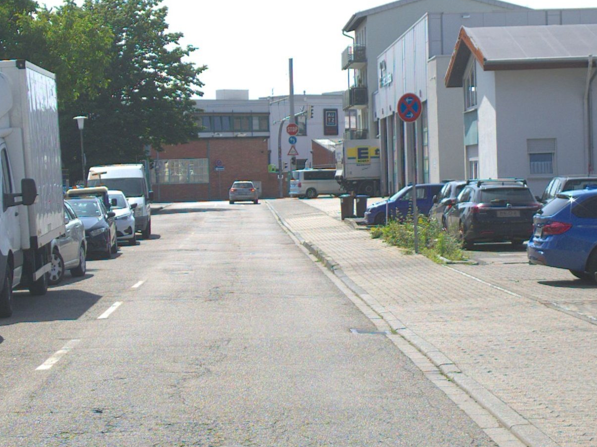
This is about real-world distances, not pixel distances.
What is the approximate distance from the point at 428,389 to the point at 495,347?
9.80ft

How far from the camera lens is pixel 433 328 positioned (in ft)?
62.0

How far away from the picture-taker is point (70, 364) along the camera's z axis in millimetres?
15607

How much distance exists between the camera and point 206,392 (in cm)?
1345

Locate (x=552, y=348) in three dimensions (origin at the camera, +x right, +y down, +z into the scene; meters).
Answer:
(2.48, 1.21, 16.59)

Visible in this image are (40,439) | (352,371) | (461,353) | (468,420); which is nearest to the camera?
(40,439)

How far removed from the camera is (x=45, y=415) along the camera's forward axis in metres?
12.1

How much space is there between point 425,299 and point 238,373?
27.2 feet

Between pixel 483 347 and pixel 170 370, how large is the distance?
3505mm

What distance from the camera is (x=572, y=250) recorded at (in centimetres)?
2464

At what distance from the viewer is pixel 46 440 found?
10.9 m

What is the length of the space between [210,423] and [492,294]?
12.1 metres

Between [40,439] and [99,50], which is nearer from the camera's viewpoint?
[40,439]

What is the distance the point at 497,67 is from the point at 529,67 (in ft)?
9.21

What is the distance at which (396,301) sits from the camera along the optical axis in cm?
2290

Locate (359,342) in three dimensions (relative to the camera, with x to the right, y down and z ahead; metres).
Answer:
(0.63, 1.24, 17.69)

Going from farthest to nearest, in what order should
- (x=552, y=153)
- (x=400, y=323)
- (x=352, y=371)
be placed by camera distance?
(x=552, y=153), (x=400, y=323), (x=352, y=371)

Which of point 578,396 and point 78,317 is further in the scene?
point 78,317

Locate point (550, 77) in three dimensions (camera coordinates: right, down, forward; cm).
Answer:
(845, -487, 5711)

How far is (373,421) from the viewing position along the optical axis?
11.8 meters

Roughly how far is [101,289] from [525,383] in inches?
547

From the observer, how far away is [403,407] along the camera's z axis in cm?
1258

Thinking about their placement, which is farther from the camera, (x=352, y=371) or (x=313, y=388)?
(x=352, y=371)
